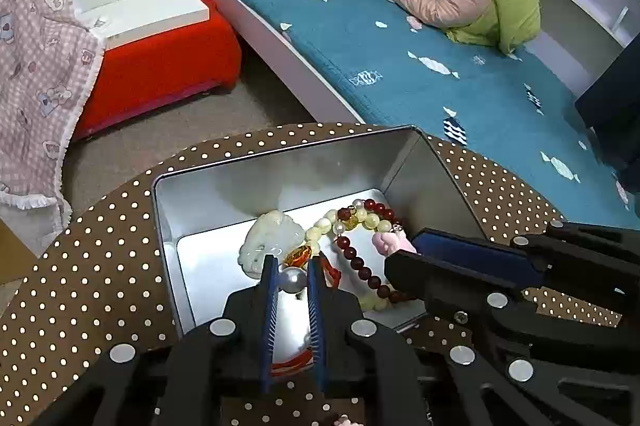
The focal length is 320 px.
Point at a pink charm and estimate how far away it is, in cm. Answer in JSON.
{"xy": [386, 243], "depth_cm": 12.8}
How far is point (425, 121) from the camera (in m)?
0.71
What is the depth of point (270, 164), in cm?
15.3
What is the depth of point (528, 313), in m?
0.07
